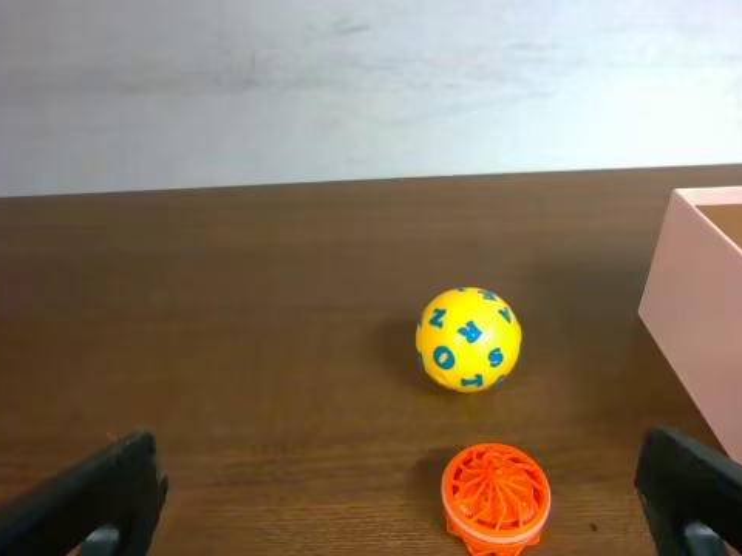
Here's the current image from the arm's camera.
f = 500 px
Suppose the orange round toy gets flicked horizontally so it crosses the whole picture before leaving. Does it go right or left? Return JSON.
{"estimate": "left"}
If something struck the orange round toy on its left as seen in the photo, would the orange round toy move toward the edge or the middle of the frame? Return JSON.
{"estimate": "the edge"}
